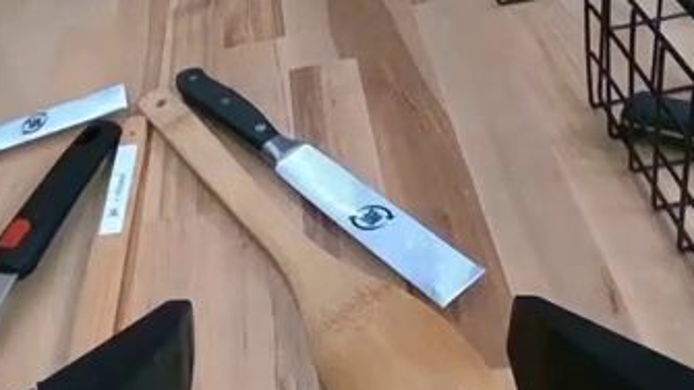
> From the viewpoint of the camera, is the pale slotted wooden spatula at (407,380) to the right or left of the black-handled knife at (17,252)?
right
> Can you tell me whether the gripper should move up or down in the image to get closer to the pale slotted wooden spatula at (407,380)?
down
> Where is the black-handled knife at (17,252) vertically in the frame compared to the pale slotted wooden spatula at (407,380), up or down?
up
